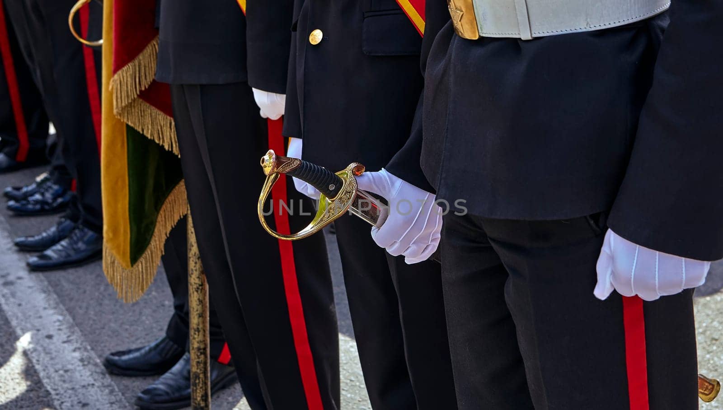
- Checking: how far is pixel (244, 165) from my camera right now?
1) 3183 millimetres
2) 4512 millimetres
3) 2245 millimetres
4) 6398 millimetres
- 3)
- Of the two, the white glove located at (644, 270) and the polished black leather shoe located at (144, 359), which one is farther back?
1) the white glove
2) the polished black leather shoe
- 2)
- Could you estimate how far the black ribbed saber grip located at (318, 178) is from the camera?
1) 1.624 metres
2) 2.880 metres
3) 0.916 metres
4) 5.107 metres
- 1)
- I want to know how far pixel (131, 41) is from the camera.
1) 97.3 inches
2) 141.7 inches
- 1)
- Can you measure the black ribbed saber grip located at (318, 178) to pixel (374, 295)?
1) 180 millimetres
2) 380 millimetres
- 2)
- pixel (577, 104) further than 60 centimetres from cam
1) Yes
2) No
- 1)
